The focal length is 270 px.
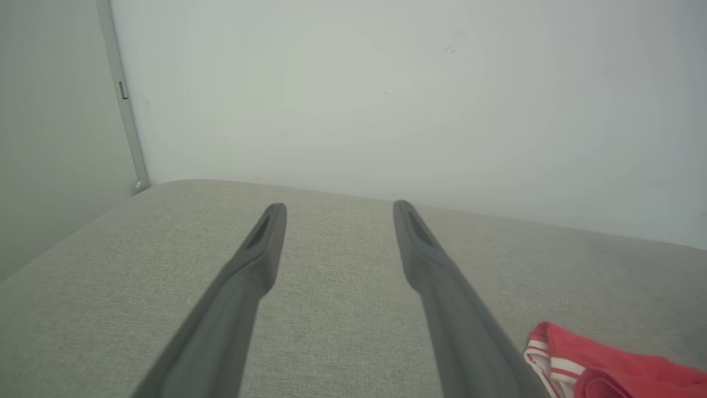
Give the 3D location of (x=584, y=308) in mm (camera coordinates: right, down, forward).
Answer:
(248, 127, 280)

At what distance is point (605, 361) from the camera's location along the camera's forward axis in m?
0.210

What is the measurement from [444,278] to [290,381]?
180 millimetres

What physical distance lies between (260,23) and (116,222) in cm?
41.6

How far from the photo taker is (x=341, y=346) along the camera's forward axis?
217 millimetres

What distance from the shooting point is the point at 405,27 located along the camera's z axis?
0.494 meters

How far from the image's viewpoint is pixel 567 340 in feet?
0.726

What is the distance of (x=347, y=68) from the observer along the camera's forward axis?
0.533m

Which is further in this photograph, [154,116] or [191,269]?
[154,116]

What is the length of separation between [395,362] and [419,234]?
0.572 feet

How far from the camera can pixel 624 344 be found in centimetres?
24.4

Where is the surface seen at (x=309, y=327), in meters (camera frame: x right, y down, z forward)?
(-0.037, 0.116, 0.229)

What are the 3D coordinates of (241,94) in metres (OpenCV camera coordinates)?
(-0.233, -0.203, 0.569)

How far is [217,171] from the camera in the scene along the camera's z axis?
0.658m

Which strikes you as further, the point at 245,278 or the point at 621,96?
the point at 621,96

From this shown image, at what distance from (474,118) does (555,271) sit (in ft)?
1.096

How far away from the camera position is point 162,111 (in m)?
0.599

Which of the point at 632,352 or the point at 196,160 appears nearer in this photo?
the point at 632,352

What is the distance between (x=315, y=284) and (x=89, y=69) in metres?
0.606

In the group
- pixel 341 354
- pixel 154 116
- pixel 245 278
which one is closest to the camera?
pixel 245 278

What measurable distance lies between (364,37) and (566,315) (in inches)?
20.37

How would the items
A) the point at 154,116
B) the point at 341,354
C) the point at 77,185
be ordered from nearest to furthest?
the point at 341,354 < the point at 77,185 < the point at 154,116

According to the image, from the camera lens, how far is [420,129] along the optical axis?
0.572 m
